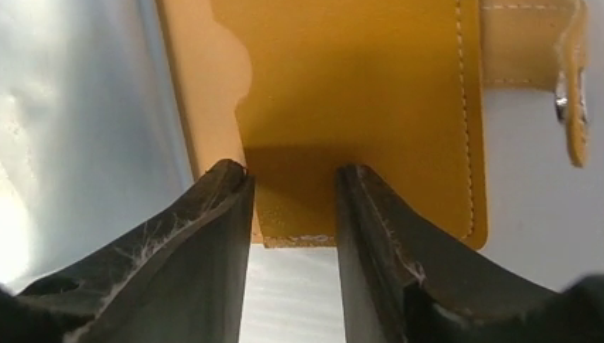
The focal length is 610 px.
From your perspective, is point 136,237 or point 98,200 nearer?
point 136,237

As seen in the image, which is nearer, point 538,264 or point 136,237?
point 136,237

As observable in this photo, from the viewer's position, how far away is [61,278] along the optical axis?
81 mm

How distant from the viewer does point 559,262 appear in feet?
0.497

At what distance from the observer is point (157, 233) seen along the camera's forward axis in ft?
0.327

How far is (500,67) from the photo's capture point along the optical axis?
0.133 meters

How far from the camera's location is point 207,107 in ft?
0.503

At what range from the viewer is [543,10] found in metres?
0.125

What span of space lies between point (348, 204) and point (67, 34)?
79 millimetres

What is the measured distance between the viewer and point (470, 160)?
144 millimetres

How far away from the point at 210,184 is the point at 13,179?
0.243 feet

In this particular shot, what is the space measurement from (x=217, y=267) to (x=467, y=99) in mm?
68

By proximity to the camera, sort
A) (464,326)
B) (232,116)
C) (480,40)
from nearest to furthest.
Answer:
(464,326)
(480,40)
(232,116)

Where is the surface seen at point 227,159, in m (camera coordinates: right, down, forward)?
(-0.018, -0.003, 0.146)

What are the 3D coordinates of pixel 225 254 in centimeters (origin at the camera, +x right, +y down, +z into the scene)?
(-1.4, 1.5, 11.7)

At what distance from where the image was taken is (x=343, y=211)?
5.53 inches

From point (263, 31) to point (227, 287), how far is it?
59mm

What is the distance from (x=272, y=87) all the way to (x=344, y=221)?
0.036m

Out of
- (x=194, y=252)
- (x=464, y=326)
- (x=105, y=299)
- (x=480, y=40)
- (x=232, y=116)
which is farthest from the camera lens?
(x=232, y=116)

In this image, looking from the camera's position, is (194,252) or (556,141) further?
(556,141)

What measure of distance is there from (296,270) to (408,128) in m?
0.055

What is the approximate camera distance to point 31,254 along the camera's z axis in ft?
0.588

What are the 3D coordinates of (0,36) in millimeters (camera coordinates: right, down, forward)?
(-76, -34, 150)
